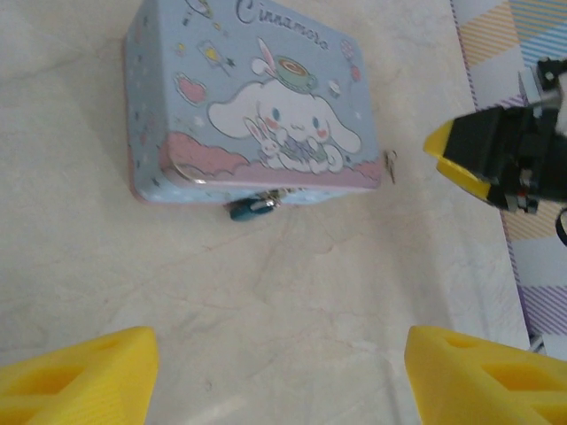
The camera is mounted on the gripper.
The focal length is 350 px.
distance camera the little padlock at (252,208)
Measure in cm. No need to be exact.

25

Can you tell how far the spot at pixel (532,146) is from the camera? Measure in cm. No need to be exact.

27

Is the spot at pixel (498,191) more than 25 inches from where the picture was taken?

No

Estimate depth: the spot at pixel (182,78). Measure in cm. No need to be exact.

18

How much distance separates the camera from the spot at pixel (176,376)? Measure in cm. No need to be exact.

22

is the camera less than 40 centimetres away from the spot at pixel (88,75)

Yes

